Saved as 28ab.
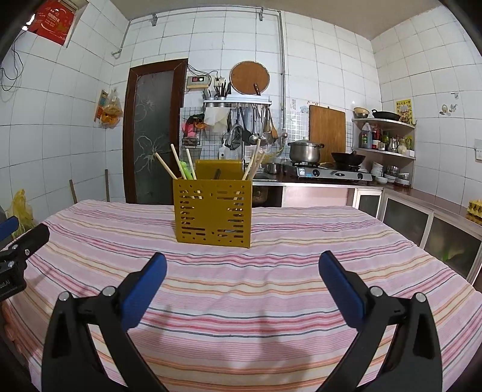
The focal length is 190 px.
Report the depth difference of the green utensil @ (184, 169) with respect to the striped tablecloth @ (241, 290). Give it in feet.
0.5 ft
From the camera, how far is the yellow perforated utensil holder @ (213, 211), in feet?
1.1 ft
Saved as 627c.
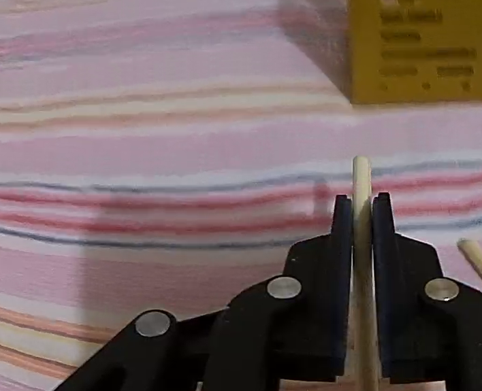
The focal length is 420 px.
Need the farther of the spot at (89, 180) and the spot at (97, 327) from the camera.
The spot at (89, 180)
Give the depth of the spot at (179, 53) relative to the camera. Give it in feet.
0.9 ft
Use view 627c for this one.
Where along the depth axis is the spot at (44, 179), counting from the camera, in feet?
0.7 ft
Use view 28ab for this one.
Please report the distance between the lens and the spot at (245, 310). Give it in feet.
0.6 ft
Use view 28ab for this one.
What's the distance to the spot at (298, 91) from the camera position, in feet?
5.0 ft
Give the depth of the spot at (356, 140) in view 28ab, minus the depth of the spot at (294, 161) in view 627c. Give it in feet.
4.8 ft
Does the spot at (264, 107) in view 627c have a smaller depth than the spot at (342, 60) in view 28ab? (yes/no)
Yes
